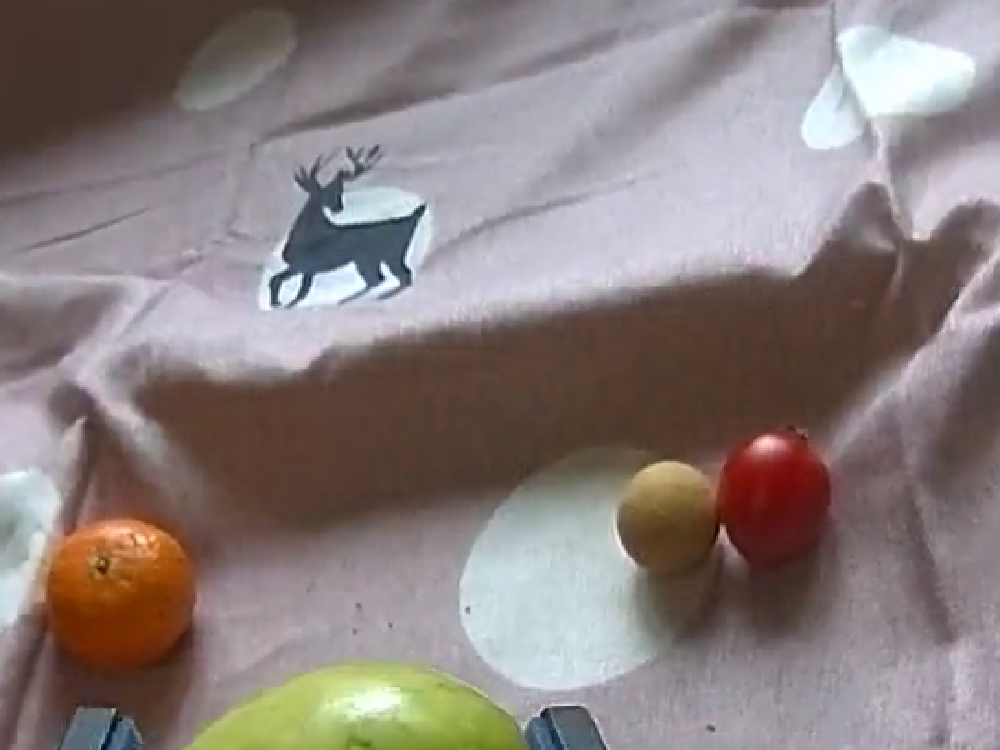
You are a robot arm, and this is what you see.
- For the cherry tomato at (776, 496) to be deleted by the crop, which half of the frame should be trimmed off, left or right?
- right
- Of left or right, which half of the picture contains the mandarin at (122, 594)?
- left
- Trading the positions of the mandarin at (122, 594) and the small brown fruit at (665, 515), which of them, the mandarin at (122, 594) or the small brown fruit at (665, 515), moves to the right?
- the mandarin
